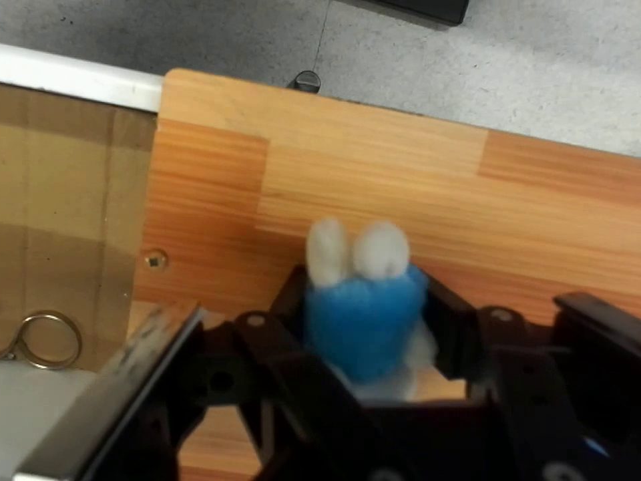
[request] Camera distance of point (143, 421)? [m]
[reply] 0.086 m
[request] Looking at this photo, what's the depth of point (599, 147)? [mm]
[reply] 783 mm
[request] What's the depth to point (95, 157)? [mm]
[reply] 230 mm
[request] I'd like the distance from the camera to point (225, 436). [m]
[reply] 0.176 m
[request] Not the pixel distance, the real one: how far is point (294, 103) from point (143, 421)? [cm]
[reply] 10.6 cm
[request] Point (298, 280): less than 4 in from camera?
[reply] no
